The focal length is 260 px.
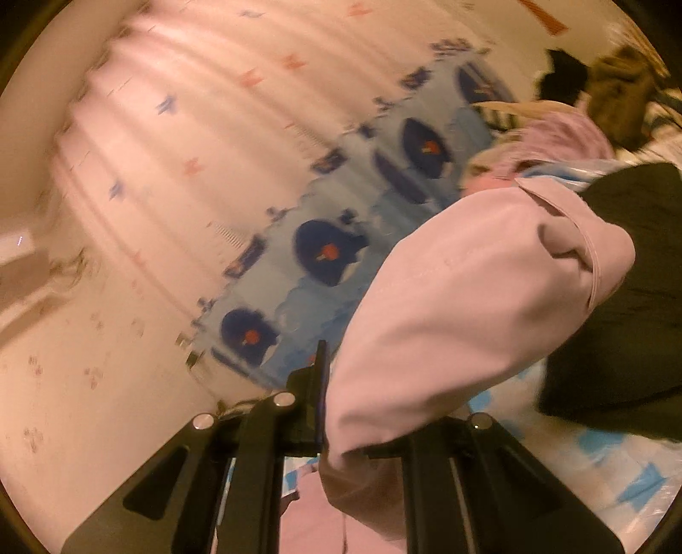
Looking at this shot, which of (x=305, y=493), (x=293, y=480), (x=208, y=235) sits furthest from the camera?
(x=208, y=235)

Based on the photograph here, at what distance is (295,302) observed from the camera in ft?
3.096

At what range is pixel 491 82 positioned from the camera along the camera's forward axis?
710 millimetres

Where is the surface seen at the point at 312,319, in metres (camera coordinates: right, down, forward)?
(-0.108, 0.126, 0.965)

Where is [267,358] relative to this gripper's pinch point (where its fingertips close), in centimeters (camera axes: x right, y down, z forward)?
(-29.9, 25.7, 87.8)

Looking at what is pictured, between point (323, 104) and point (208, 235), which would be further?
point (208, 235)

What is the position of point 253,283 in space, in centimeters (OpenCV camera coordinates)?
(-32.0, -0.8, 92.0)

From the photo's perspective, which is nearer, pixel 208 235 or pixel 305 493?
pixel 305 493

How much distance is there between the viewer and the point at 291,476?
1.964ft

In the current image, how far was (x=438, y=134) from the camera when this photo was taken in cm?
79.1

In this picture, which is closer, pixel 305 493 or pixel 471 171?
pixel 305 493

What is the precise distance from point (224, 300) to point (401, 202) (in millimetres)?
731

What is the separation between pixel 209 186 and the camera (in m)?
0.815

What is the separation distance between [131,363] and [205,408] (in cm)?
48.8

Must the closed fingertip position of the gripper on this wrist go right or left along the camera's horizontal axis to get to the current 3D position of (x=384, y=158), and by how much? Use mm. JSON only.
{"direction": "right", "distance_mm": 133}

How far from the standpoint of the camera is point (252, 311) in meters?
0.956

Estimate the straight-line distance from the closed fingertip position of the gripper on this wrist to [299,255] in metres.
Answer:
0.798

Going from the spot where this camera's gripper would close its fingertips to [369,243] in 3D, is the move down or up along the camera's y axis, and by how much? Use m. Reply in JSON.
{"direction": "up", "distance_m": 0.180}

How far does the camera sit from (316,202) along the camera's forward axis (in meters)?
0.843

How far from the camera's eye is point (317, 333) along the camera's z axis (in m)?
0.981

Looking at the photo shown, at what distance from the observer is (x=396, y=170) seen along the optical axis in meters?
0.770

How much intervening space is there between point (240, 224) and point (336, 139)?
437 mm

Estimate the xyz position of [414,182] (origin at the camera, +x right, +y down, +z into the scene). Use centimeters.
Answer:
(24.1, -34.2, 80.3)

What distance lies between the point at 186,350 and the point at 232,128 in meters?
1.053

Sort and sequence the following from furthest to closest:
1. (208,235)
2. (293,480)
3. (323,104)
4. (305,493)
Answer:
(208,235) → (323,104) → (293,480) → (305,493)

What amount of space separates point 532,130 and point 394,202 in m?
0.517

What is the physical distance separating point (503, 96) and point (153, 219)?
1.527 metres
